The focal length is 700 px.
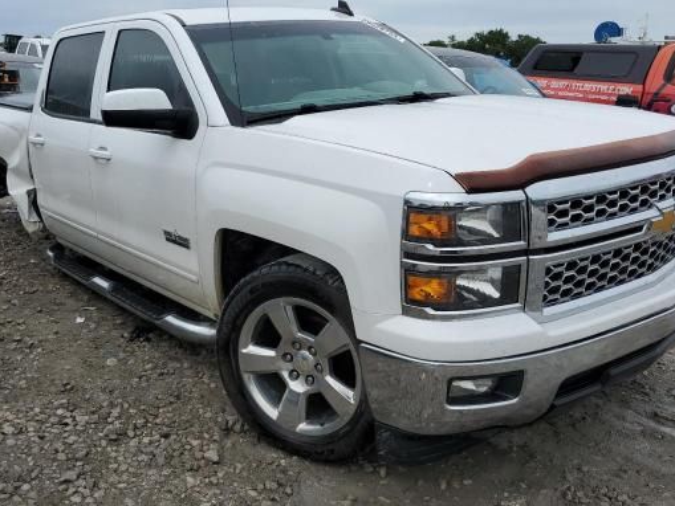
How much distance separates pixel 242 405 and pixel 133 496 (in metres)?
0.56

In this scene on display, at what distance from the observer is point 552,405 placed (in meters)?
2.37

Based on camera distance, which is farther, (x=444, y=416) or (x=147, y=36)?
(x=147, y=36)

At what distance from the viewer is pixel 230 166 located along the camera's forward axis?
2.86 m

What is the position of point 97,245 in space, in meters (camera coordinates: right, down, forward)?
(-1.41, -0.04, 4.12)

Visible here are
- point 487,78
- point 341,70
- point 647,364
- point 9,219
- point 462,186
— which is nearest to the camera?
point 462,186

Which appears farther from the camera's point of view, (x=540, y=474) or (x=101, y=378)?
(x=101, y=378)

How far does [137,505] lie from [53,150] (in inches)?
99.7

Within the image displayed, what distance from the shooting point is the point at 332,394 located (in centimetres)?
263

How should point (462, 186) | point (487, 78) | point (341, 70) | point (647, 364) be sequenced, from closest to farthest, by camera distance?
1. point (462, 186)
2. point (647, 364)
3. point (341, 70)
4. point (487, 78)

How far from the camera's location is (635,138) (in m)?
2.52

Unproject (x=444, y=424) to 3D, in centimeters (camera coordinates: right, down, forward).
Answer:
(35, 56, 227)

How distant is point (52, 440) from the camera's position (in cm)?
303

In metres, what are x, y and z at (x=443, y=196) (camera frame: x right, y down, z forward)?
(0.32, -0.17, 2.12)

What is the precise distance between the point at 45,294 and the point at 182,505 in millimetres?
2701

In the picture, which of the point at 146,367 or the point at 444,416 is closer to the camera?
the point at 444,416

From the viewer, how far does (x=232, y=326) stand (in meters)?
2.89

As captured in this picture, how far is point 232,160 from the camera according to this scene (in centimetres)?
284

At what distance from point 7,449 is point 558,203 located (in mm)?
2434

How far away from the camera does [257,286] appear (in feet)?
8.97

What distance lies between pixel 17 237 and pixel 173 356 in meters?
3.12

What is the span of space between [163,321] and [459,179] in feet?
6.31

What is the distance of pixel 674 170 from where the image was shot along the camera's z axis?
256 cm
